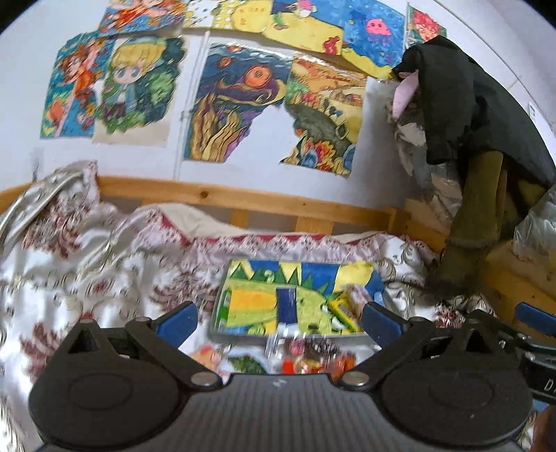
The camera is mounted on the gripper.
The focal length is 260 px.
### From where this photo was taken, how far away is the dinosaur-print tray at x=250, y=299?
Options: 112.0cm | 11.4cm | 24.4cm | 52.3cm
52.3cm

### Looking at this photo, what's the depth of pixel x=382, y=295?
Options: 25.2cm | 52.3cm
52.3cm

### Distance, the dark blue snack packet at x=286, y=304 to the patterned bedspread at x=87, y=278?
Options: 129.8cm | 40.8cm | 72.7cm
40.8cm

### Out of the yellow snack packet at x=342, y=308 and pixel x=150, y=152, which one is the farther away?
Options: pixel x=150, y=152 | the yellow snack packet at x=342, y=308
pixel x=150, y=152

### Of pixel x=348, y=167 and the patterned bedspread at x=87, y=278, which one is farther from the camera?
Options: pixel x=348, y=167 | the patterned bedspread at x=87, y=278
pixel x=348, y=167

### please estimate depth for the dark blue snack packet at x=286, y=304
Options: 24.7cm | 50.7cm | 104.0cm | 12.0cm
50.7cm

